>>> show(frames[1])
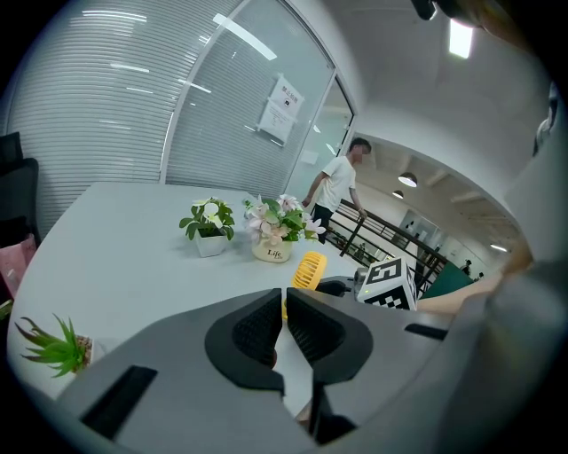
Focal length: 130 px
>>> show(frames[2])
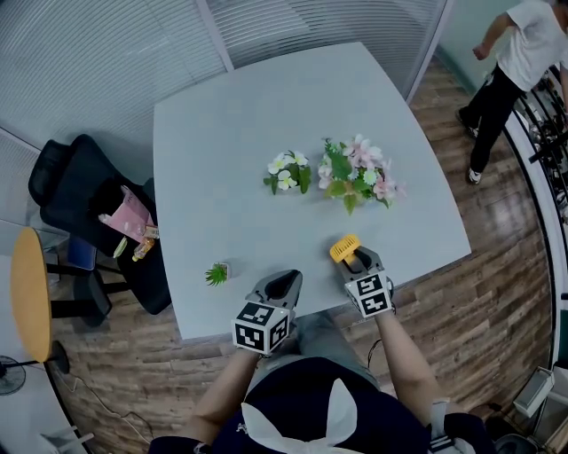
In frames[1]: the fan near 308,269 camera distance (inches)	8.0
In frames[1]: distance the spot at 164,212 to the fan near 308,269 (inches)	20.3
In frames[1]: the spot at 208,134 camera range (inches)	25.6
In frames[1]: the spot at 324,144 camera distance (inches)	62.1
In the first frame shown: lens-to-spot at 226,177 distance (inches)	34.7
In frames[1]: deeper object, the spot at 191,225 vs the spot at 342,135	spot at 342,135
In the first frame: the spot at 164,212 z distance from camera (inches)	15.3
